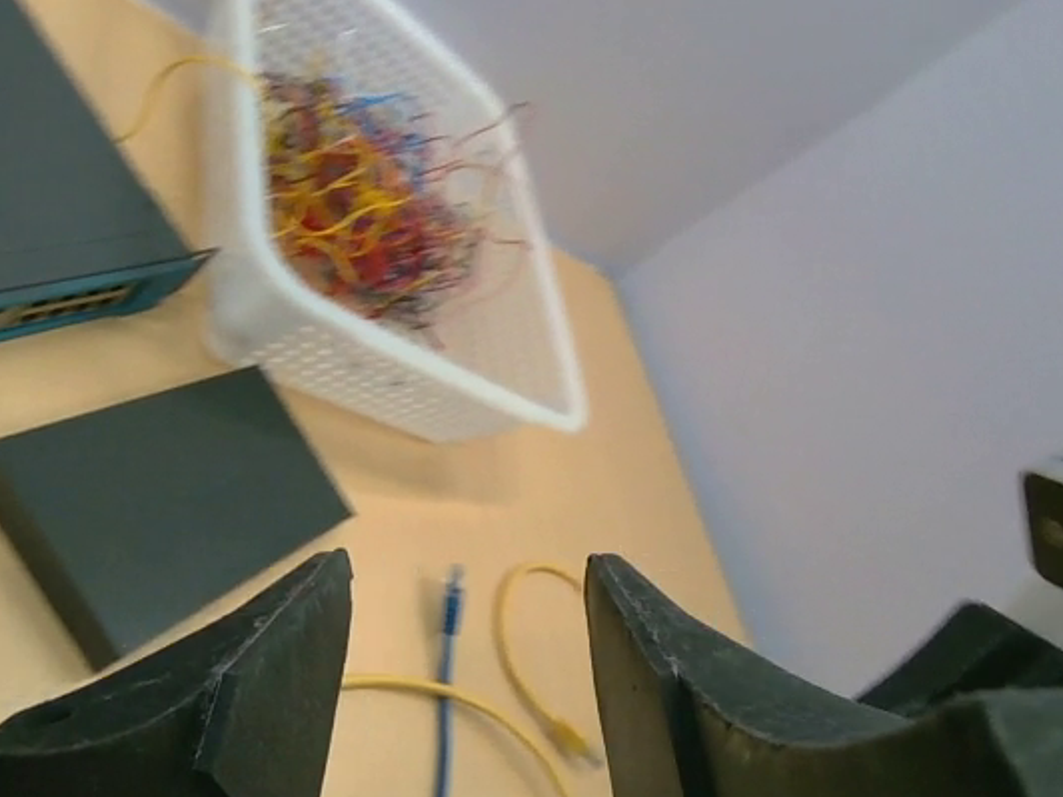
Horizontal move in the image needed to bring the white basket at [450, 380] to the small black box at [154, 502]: left.
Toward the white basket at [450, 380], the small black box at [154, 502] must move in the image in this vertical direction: up.
